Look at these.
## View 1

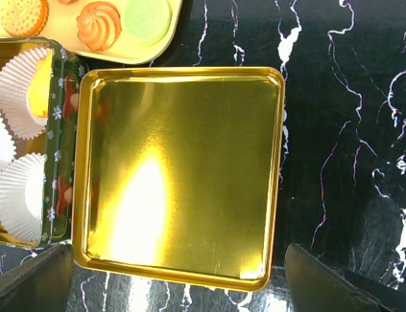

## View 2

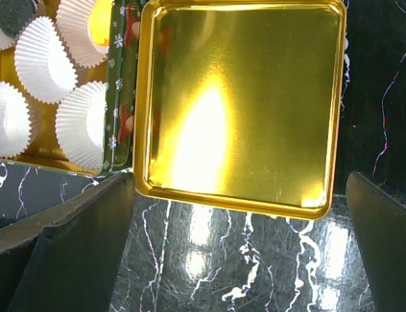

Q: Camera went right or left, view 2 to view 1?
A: Right.
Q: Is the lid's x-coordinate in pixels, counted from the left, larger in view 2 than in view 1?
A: Yes.
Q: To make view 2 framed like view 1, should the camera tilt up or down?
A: Up.
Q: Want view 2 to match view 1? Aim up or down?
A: Up.
